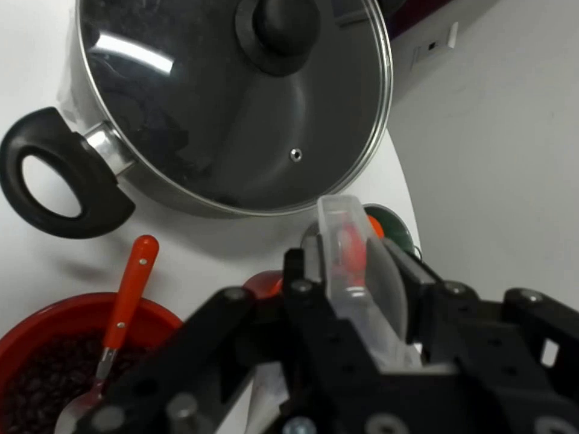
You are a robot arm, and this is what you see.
the spot at pixel x=561, y=173 depth estimate: 72.0 centimetres
the spot at pixel x=472, y=260 camera range: 78.8 centimetres
the spot at pixel x=561, y=173 ↔ the spot at pixel x=536, y=278 distance: 17.3 centimetres
proximity winner the spot at pixel x=233, y=395 vs the spot at pixel x=289, y=263: the spot at pixel x=233, y=395
lens-to-spot at pixel x=536, y=278 distance: 69.0 centimetres
the spot at pixel x=44, y=326 depth from viewpoint: 27.5 centimetres
the spot at pixel x=320, y=120 distance from viewpoint: 32.9 centimetres
distance between the spot at pixel x=44, y=326 and the spot at pixel x=289, y=263: 20.7 centimetres
